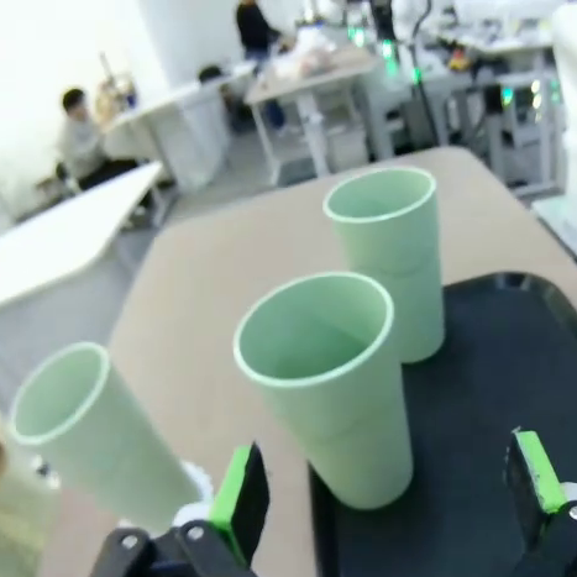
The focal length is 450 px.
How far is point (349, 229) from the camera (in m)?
0.317
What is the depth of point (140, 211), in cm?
321.5
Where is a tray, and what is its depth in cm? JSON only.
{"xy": [520, 363], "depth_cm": 37.8}
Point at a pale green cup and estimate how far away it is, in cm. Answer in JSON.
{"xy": [315, 345], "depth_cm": 29.0}
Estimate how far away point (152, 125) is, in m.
3.255
